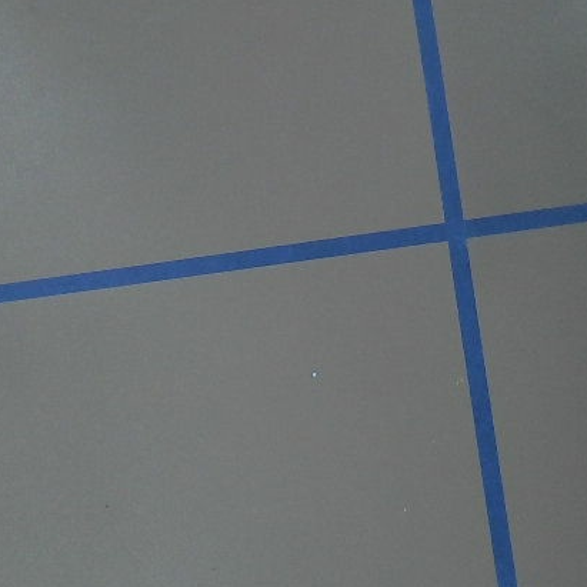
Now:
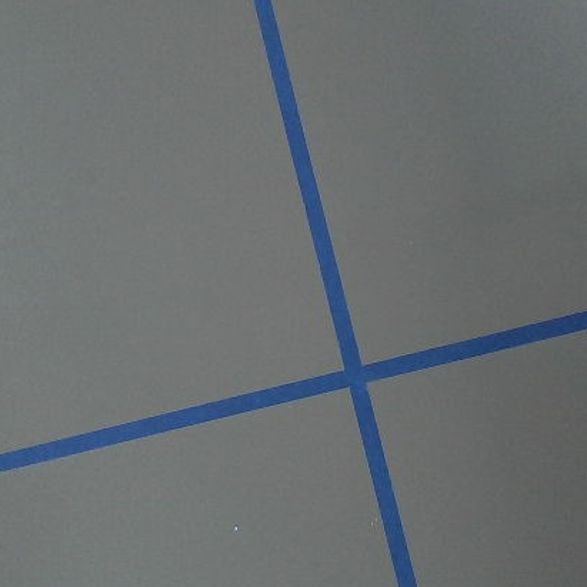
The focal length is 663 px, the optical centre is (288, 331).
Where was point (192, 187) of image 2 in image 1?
[303, 16]
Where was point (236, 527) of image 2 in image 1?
[315, 373]
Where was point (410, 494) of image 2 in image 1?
[500, 357]
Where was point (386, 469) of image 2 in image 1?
[478, 328]
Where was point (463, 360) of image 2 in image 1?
[570, 224]
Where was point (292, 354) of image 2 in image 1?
[391, 201]
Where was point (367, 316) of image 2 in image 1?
[475, 169]
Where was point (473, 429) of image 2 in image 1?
[573, 296]
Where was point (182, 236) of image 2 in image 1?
[287, 66]
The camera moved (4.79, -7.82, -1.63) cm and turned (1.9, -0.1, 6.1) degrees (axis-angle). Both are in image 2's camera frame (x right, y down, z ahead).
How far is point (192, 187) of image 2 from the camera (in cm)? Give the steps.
Same point in image 1: (303, 16)
Lens distortion: small
With the camera's turn undone = (303, 16) rotated by (-1.9, 0.1, -6.1) degrees = (272, 43)
Parallax in y = 43 - 187 = -144 px
Pixels from centre = 43 - 331 = -288 px
Depth = (focal length * move down - pixels from centre * move ahead) / parallax = (663 * (-7.82) - (-288) * (-1.63)) / (-144) = (-5184.66 - 469.44) / (-144) = -5654.1 / (-144) = 39.3 cm
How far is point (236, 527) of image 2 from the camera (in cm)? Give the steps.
Same point in image 1: (315, 373)
Lens distortion: small
With the camera's turn undone = (315, 373) rotated by (-1.9, 0.1, -6.1) degrees = (322, 392)
Parallax in y = 392 - 527 = -135 px
Pixels from centre = 392 - 331 = 61 px
Depth = (focal length * move down - pixels from centre * move ahead) / parallax = (663 * (-7.82) - 61 * (-1.63)) / (-135) = (-5184.66 - (-99.43)) / (-135) = -5085.23 / (-135) = 37.7 cm
